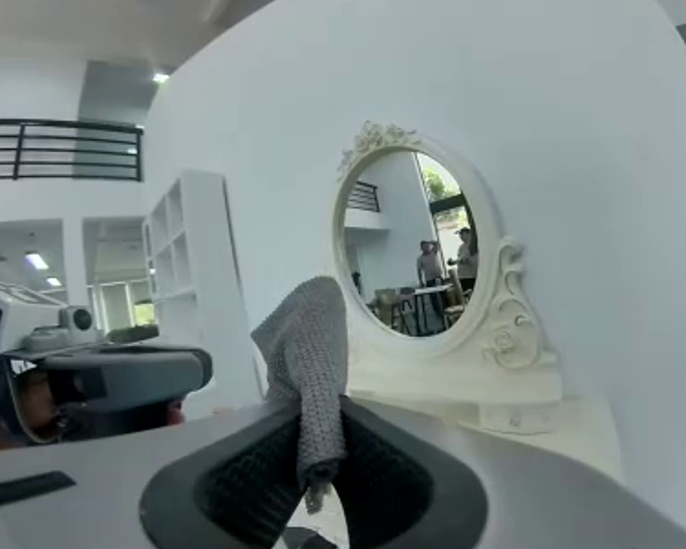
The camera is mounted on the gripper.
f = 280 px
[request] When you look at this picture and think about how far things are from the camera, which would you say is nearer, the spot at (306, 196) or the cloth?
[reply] the cloth
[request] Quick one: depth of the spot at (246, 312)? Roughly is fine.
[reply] 138 centimetres
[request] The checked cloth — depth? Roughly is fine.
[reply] I can't find the checked cloth in this picture.
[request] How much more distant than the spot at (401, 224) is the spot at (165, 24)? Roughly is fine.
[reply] 161 centimetres
